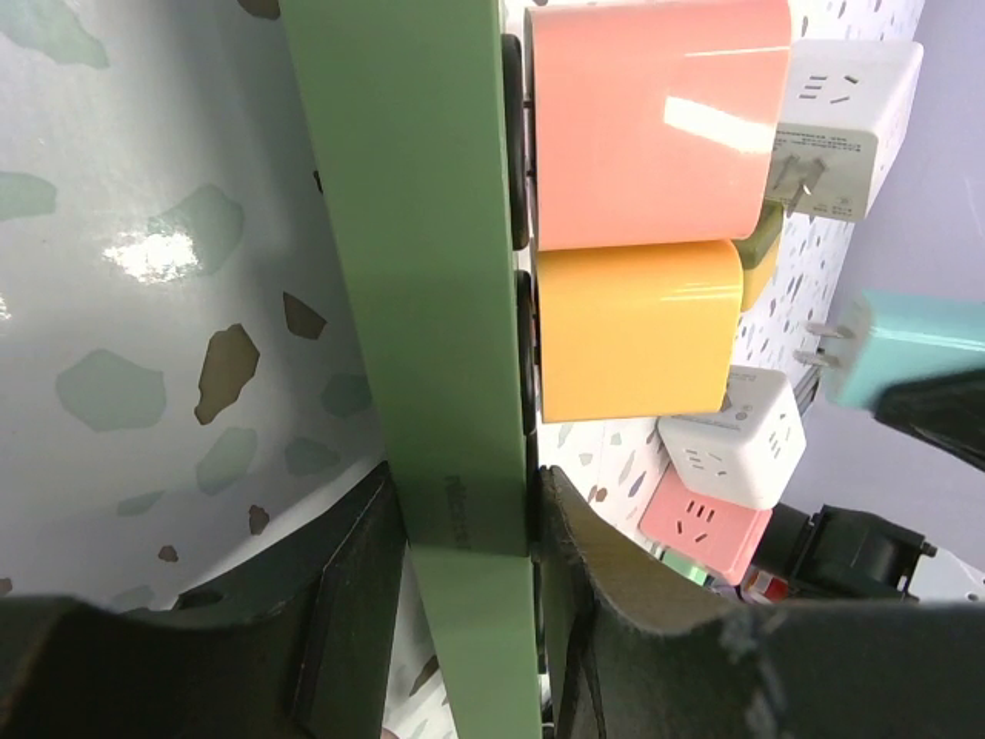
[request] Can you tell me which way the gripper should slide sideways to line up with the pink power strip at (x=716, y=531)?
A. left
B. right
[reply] B. right
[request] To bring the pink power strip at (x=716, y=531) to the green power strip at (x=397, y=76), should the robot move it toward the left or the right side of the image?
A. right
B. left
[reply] B. left
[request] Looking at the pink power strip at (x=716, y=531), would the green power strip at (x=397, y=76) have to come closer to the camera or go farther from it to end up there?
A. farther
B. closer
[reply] A. farther
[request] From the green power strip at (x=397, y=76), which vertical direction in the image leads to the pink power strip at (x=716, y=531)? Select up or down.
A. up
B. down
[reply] B. down
